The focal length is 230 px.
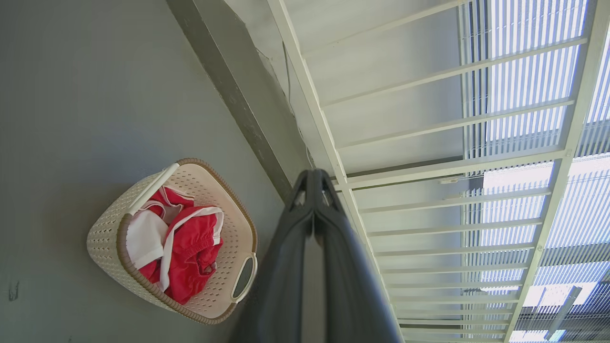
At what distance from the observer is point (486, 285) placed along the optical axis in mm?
1239

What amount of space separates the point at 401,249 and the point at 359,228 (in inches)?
12.88

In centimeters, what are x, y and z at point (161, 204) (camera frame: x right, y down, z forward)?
(-28.5, 8.3, 45.6)

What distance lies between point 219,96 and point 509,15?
0.92 meters

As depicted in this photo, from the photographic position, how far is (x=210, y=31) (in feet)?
2.12

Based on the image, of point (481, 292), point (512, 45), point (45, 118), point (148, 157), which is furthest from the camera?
point (481, 292)

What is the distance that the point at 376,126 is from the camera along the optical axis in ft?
3.10

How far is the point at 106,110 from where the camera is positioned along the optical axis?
43.0cm

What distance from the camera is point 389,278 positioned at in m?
1.43

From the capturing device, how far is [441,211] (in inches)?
43.36

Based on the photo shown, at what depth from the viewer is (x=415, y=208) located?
1093 mm

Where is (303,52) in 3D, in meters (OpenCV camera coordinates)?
(-0.004, -0.378, 0.786)

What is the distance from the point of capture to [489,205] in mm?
1025

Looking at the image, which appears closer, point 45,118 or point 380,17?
point 45,118

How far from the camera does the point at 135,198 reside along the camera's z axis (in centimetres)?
32.8

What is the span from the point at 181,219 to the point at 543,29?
1112 millimetres

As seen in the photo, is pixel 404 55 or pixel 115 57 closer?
pixel 115 57

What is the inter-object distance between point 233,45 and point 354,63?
42.4cm

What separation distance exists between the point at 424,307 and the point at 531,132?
1.25 m

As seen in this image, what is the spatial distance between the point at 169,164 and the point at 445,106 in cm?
91.9

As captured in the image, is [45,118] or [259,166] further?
[259,166]

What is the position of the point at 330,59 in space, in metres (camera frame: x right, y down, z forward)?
(0.093, -0.380, 0.848)

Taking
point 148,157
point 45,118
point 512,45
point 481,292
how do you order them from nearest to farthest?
point 45,118
point 148,157
point 512,45
point 481,292
